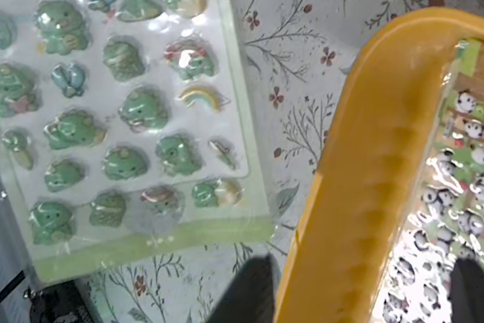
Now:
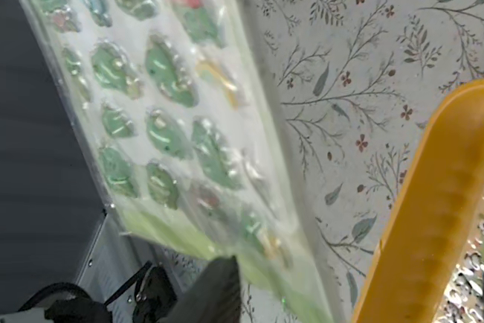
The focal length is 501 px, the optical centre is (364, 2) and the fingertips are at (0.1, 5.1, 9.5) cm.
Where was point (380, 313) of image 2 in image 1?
[308, 309]
